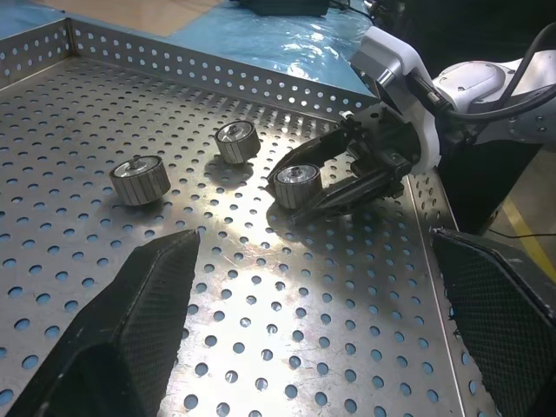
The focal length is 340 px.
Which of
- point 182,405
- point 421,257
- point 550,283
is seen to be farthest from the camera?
point 421,257

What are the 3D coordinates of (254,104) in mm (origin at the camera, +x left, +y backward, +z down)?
(29, -407, -127)

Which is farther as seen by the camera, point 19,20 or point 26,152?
point 19,20

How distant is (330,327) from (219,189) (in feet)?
0.451

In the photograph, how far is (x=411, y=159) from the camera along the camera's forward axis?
9.44 inches

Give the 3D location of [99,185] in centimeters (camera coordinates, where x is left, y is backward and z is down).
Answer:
(13.4, -25.3, -1.9)

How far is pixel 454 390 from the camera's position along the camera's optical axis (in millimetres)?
185

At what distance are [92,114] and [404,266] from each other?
12.31 inches

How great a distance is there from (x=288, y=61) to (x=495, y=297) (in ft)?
1.786

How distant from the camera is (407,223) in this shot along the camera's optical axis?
288mm

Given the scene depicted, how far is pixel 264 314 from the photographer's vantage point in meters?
0.198

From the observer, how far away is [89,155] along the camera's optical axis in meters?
0.278

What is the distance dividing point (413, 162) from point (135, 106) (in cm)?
27.7

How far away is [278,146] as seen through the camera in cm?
34.0

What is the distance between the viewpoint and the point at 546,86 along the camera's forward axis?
0.230 meters

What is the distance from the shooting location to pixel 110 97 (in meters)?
0.356

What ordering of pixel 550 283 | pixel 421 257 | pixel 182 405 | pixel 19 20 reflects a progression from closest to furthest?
pixel 550 283 → pixel 182 405 → pixel 421 257 → pixel 19 20

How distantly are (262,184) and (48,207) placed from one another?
6.16 inches

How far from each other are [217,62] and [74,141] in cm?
19.0

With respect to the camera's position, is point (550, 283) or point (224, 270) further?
point (224, 270)

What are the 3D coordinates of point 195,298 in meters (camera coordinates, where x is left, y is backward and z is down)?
(0.048, -0.197, 0.051)

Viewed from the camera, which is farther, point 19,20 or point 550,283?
point 19,20

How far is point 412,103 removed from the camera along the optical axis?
22.6 cm
